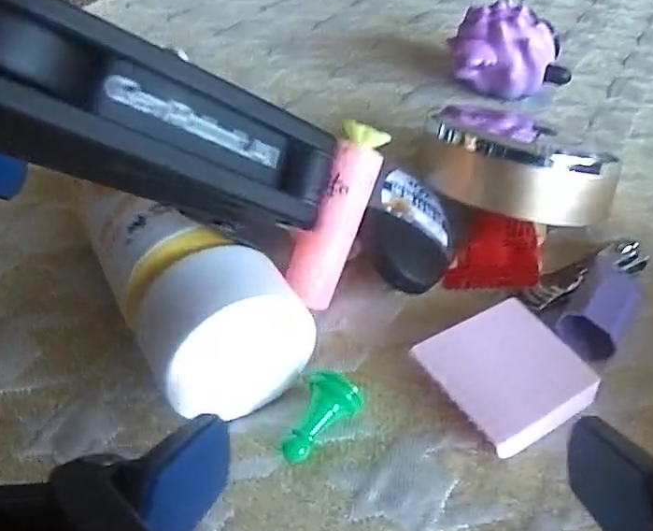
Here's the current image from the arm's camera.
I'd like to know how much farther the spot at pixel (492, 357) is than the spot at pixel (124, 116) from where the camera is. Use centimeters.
Looks like 8.7 cm.

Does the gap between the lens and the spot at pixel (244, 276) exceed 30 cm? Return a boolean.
false

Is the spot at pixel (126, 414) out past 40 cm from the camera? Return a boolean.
false

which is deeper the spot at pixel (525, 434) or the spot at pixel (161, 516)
The spot at pixel (525, 434), it's more distant.

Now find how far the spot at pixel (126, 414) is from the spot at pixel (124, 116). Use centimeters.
roughly 11.1 cm

